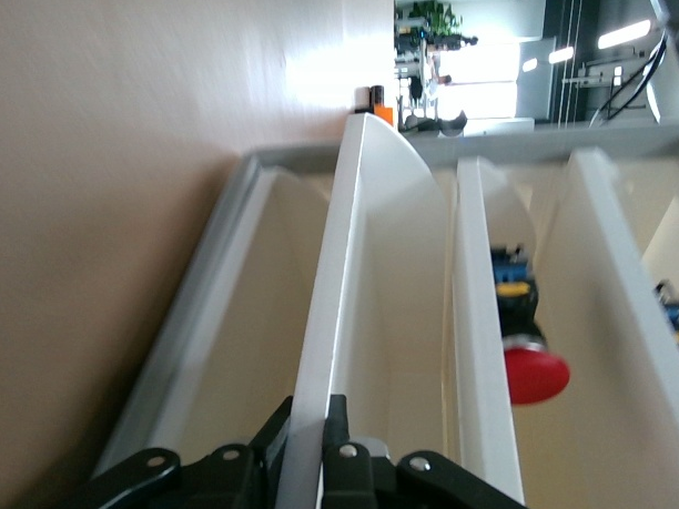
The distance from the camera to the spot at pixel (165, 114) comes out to 21.1 centimetres.
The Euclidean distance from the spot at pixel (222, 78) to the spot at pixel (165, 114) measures 7.1 centimetres.
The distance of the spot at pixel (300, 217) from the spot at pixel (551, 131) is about 16.8 centimetres.
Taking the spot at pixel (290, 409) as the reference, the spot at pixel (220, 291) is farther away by 7.9 centimetres.
